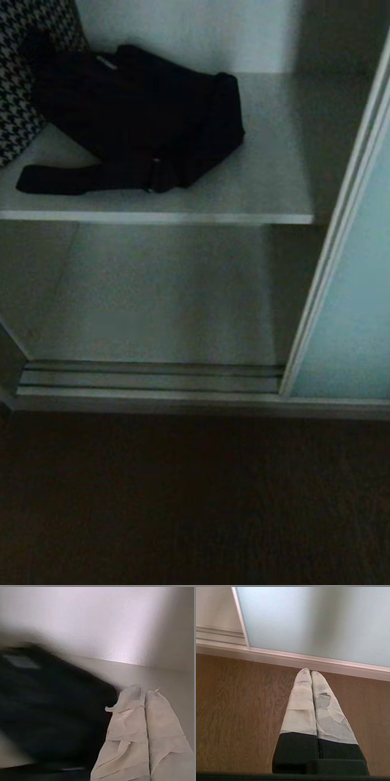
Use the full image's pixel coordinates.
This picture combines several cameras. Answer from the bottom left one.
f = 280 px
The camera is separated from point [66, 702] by 61.6 cm.
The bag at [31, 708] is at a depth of 58.5 cm.
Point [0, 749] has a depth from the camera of 56.9 cm.
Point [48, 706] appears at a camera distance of 59.5 cm.
